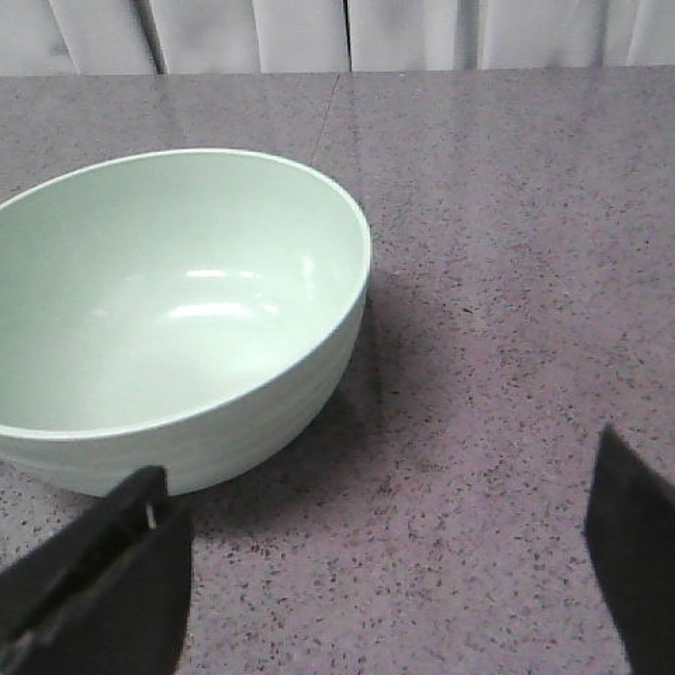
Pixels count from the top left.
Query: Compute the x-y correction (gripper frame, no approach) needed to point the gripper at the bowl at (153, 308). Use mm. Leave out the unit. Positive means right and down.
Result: -128, 62
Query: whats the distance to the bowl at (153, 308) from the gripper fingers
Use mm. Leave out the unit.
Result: 310
